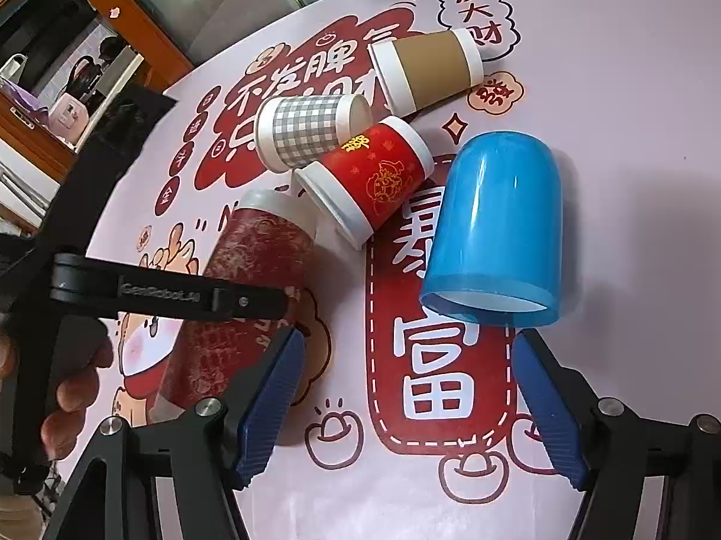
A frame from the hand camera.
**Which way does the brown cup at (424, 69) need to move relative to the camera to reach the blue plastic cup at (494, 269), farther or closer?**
Closer.

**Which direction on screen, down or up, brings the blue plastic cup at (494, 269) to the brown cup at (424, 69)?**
Up.

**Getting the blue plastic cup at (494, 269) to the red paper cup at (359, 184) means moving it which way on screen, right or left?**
Left.

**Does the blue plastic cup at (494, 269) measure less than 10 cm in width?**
Yes.

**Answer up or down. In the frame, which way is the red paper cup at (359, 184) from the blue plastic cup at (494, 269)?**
Up.

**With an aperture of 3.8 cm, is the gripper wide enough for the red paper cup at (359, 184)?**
No.

